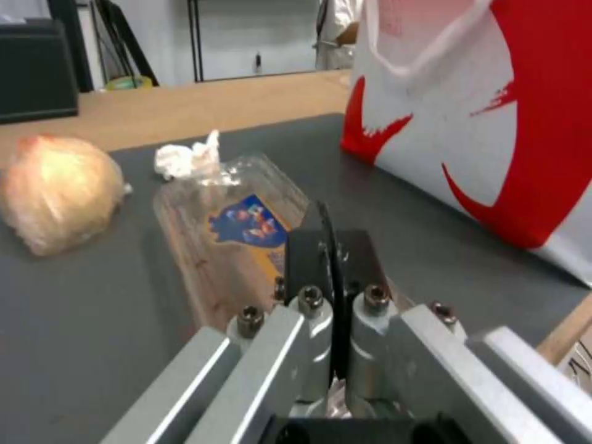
Estimate the camera's range to the point at 290,37. Measure in inches.

127.4

Between the point at 45,118 and the point at 79,332, which is further from where the shot was taken?

point at 45,118

Need to know if the point at 123,132 is further from the camera than the point at 166,282. Yes or no?

Yes

Depth ordering question: the point at 148,279 in front of the point at 15,38 relative to the camera? Yes or no?

Yes

distance the point at 45,118 and the point at 166,282
Measure in inches.

15.0

How far is the point at 79,332 to the point at 15,38 in inches?

15.4

